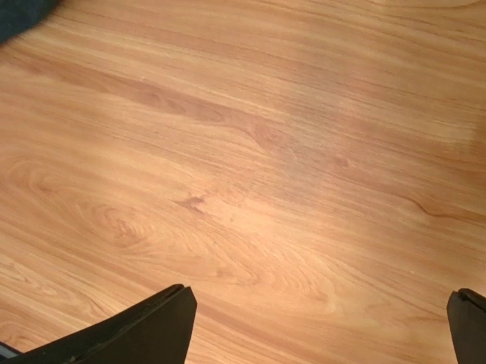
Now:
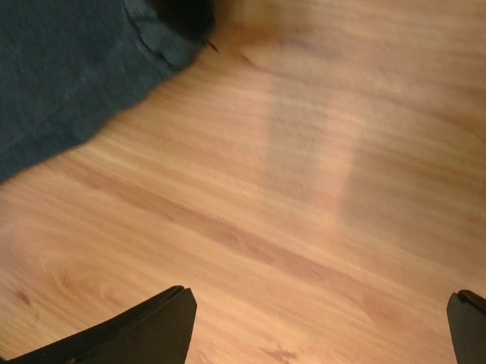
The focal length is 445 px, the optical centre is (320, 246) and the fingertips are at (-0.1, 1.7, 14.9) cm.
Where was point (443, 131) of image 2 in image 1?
out of view
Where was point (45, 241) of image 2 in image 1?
out of view
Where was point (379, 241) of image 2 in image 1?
[264, 76]
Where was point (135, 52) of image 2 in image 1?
out of view
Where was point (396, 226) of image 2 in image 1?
[275, 61]
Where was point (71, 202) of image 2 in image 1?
[12, 92]
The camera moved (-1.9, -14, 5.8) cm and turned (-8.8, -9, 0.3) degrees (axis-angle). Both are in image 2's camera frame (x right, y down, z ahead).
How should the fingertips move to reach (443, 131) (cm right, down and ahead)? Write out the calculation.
In image 1: out of view, so can't triangulate
Depth ≈ 15.9 cm
Right of the camera = (x - centre x) · depth / focal length = (443 - 320) · 15.9 / 445 = 4.4 cm
Down from the camera = (y - centre y) · depth / focal length = (131 - 246) · 15.9 / 445 = -4.1 cm
Offset = (right, down, depth) - fingertips = (4.4, -4.1, 15.9) - (-0.1, 1.7, 14.9) = (4.5, -5.8, 1.0) cm
Would closing now pinch that exact spot? no
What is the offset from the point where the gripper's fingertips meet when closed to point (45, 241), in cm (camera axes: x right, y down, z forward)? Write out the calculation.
In image 1: out of view, so can't triangulate
Depth ≈ 31.9 cm
Right of the camera ≈ -19.9 cm
Down from the camera ≈ -0.4 cm
Offset = (right, down, depth) - fingertips = (-19.9, -0.4, 31.9) - (-0.1, 1.7, 14.9) = (-19.8, -2.1, 17.0) cm
Would closing now pinch that exact spot? no
